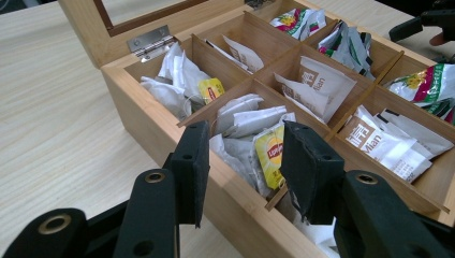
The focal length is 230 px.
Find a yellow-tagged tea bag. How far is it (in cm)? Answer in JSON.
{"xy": [270, 157], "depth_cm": 13.6}
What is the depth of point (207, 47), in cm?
19.7
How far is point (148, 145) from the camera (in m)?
0.194
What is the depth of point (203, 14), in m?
0.216
